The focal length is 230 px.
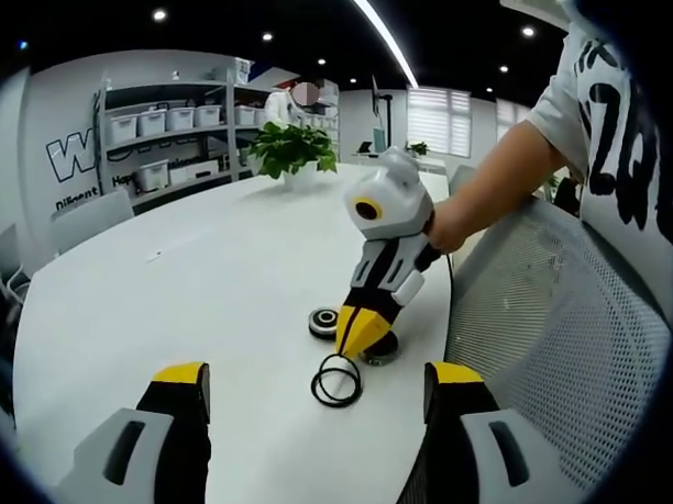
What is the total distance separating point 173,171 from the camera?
188.5cm

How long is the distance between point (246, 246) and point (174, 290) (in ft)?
0.610

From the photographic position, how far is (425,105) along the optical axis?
441.3 centimetres

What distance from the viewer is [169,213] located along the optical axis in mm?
754

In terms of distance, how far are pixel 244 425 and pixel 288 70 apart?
4683mm

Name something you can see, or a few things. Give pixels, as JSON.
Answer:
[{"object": "mesh chair", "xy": [530, 323]}]

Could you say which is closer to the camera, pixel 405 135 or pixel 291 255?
pixel 291 255

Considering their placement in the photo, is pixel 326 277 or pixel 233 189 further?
pixel 233 189

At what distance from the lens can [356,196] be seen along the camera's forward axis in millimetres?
215

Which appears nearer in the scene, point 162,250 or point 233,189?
point 162,250

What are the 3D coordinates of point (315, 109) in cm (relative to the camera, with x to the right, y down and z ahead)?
(-37.6, -270.3, 379.8)

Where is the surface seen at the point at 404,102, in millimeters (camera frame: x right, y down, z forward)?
(1650, -3590, 4593)

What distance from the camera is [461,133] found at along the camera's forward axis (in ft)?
13.952

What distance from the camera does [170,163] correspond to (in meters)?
2.053

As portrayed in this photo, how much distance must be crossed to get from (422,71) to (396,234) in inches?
217.68

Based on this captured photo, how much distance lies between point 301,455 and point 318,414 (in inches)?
1.70

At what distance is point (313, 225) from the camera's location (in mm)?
576

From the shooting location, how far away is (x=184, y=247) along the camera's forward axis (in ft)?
1.547
